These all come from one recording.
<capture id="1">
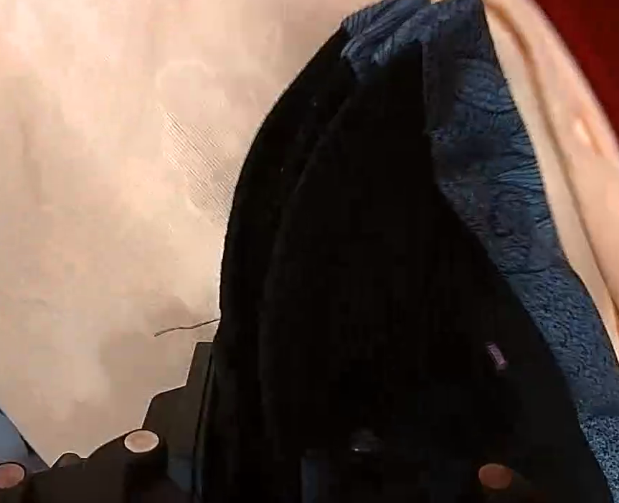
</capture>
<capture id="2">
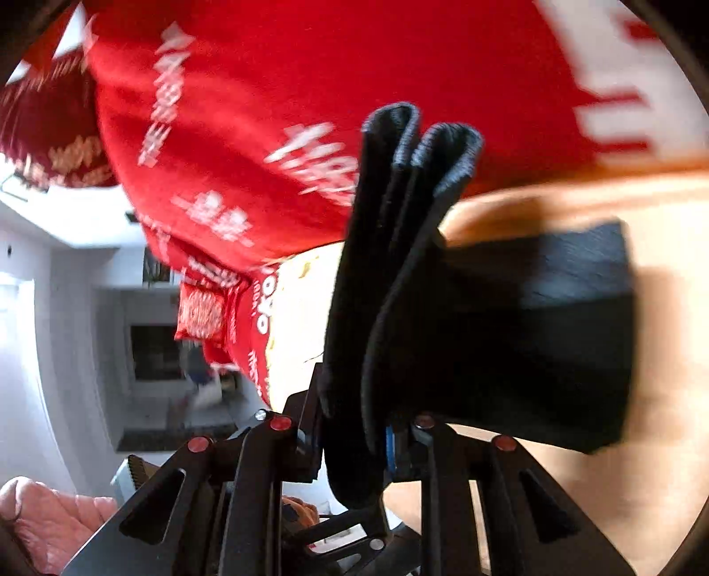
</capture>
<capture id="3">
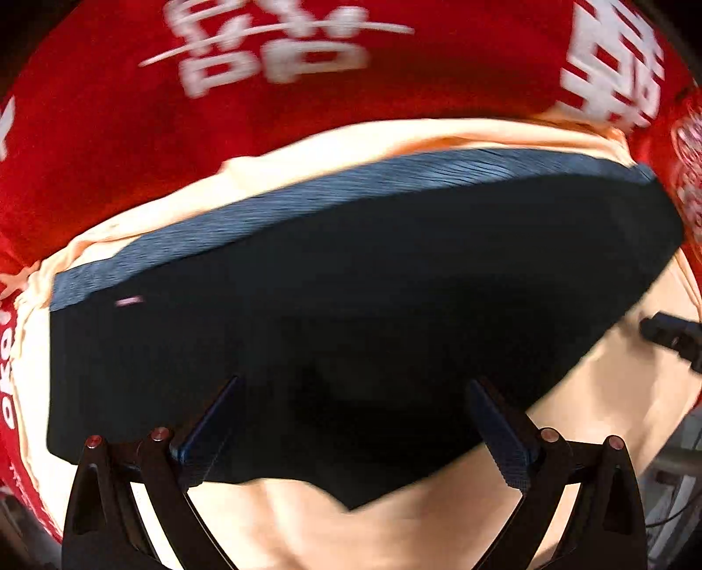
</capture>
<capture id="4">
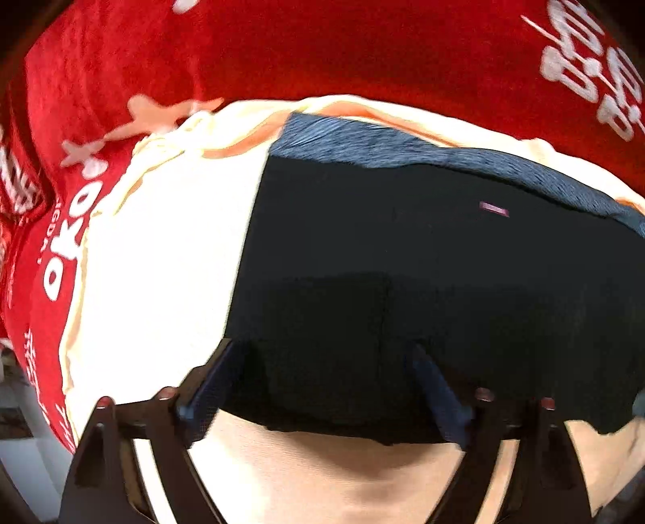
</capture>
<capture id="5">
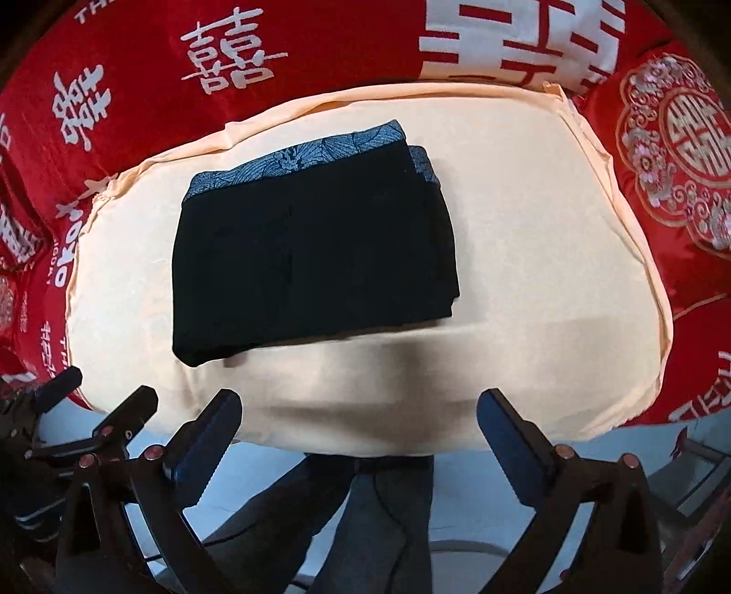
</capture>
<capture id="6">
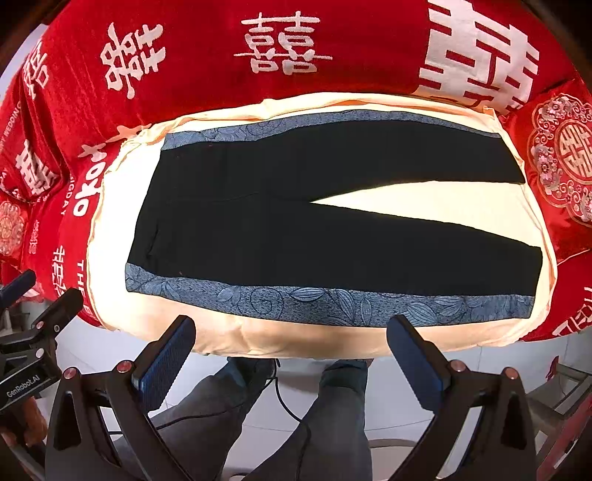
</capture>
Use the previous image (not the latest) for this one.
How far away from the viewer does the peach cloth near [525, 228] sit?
About 27.9 centimetres.
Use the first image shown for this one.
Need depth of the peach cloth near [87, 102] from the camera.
About 19.2 centimetres.
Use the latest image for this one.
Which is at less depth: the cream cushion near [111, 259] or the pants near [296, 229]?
The pants.
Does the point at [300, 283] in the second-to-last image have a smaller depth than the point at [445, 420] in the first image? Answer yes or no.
No.
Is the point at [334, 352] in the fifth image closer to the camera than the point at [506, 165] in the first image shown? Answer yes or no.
No.
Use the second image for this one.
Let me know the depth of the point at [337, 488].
About 8.6 centimetres.
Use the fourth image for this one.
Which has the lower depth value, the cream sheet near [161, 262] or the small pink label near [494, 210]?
The small pink label.
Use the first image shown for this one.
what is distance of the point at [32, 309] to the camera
About 23.4 centimetres.
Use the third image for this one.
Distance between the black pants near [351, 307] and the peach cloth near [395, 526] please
About 15.1 centimetres.
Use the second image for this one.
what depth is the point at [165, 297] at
About 277.1 centimetres.
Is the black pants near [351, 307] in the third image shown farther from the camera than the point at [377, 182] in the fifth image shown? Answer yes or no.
No.
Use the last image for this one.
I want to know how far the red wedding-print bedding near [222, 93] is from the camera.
About 40.6 centimetres.
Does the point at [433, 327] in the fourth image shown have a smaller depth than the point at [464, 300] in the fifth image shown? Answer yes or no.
Yes.
